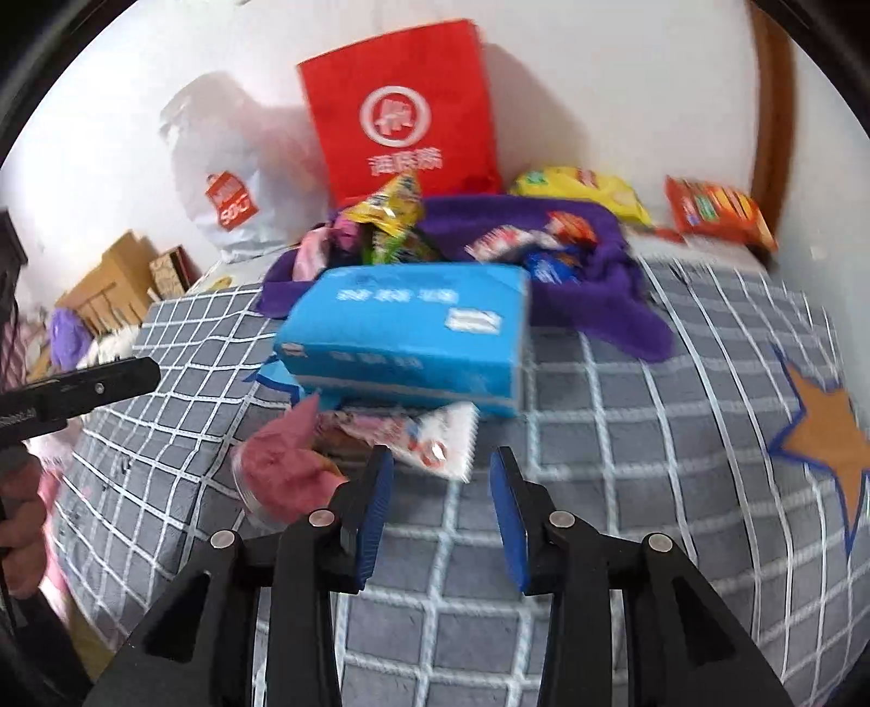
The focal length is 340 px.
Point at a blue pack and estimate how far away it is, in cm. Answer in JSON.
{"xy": [430, 335], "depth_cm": 17.0}
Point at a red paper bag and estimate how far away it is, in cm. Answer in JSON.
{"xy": [397, 101], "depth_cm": 30.1}
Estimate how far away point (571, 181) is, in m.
0.36
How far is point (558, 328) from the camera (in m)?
0.24
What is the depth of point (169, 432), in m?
0.22
